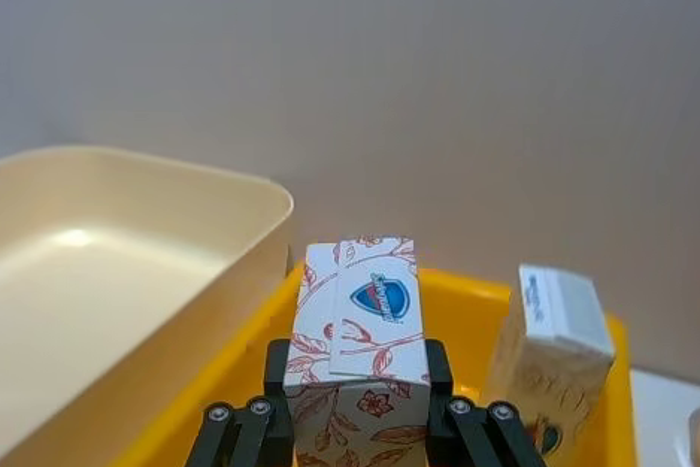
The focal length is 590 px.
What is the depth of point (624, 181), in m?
0.342
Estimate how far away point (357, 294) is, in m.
0.163
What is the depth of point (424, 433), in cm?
15.2
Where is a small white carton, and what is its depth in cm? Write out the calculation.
Pixel: (355, 372)
Edges: (288, 361), (425, 359)
Size in the image = sqrt((425 - 288)**2 + (361 - 359)**2) = 137 px
Real size ~ 3.5 cm
Distance = focal length * real size / size in the image = 590 * 3.5 / 137 = 15.1 cm
